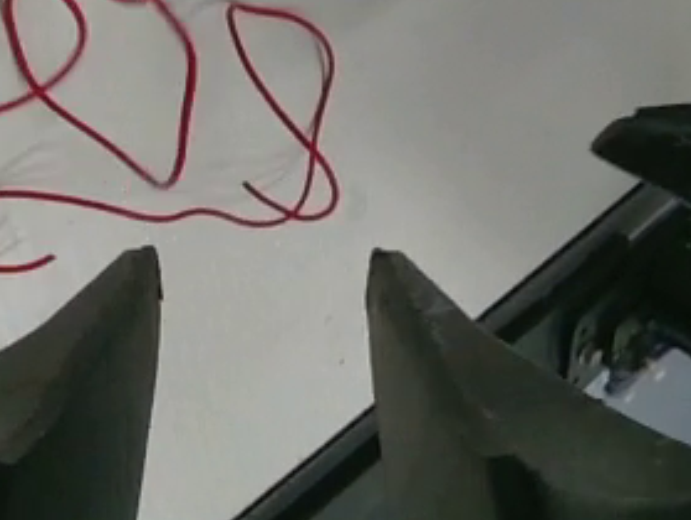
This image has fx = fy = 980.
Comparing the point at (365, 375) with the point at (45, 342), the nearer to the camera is the point at (45, 342).
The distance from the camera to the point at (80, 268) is 0.266 metres.
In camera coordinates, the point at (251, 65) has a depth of 0.276 metres.
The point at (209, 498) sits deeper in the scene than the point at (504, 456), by 0.295 metres.
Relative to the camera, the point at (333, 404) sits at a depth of 0.405 metres.
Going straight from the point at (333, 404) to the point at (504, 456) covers 0.331 metres.
